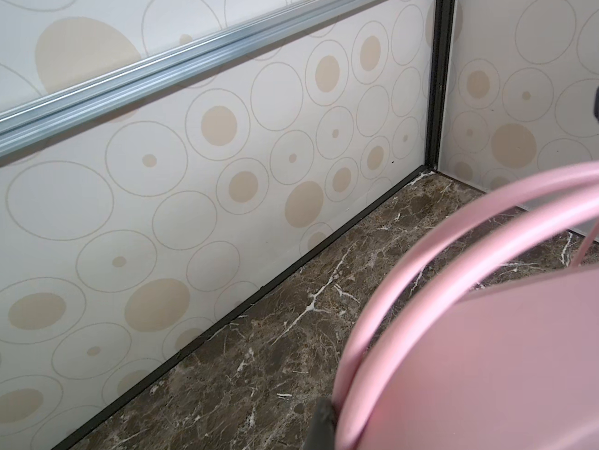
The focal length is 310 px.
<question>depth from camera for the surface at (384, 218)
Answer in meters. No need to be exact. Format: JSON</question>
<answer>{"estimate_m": 0.74}</answer>
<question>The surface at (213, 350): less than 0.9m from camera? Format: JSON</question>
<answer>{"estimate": true}</answer>
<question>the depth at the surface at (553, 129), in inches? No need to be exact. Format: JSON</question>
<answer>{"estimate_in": 23}</answer>
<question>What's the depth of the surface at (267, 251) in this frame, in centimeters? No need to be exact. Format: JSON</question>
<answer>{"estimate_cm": 69}</answer>
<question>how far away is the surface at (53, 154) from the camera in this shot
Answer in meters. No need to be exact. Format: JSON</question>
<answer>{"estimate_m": 0.42}</answer>
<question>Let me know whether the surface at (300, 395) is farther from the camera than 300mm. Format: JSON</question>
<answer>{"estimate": true}</answer>
